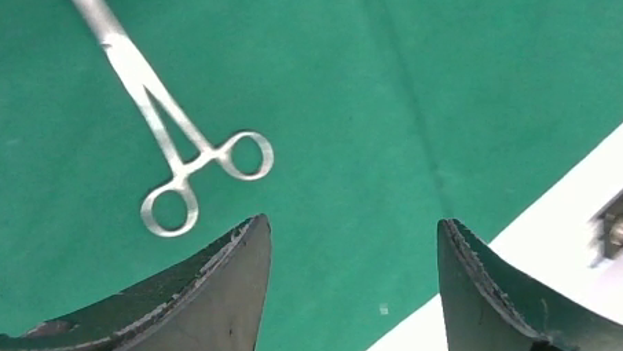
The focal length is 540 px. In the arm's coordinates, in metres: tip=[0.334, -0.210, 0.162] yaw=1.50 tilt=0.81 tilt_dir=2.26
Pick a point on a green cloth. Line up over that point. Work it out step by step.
Green cloth: at (421, 7)
Spot straight below the gripper: (187, 115)
Error right in the image ≈ 0.142 m
Error up in the image ≈ 0.043 m
Image right, in the arm's axes = (cos(yaw), sin(yaw)) = (cos(1.50), sin(1.50)) = (0.071, 0.997)
Image up, in the arm's axes = (-sin(yaw), cos(yaw)) = (-0.997, 0.071)
Move = error right · image right + error up · image up = 0.142 · (0.071, 0.997) + 0.043 · (-0.997, 0.071) = (-0.033, 0.145) m
New position = tip + move = (0.334, -0.210) + (-0.033, 0.145) = (0.301, -0.065) m
Distance to move = √((-0.033)² + 0.145²) = 0.149 m
Already lined up (within 0.02 m)? 0.149 ≥ 0.02, so no
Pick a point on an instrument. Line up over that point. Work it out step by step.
Instrument: at (131, 66)
Spot straight below the gripper: (187, 115)
Error right in the image ≈ -0.022 m
Error up in the image ≈ 0.027 m
Image right, in the arm's axes = (cos(yaw), sin(yaw)) = (cos(1.50), sin(1.50)) = (0.071, 0.997)
Image up, in the arm's axes = (-sin(yaw), cos(yaw)) = (-0.997, 0.071)
Move = error right · image right + error up · image up = -0.022 · (0.071, 0.997) + 0.027 · (-0.997, 0.071) = (-0.028, -0.020) m
New position = tip + move = (0.334, -0.210) + (-0.028, -0.020) = (0.306, -0.230) m
Distance to move = √((-0.028)² + (-0.020)²) = 0.034 m
Already lined up (within 0.02 m)? 0.034 ≥ 0.02, so no
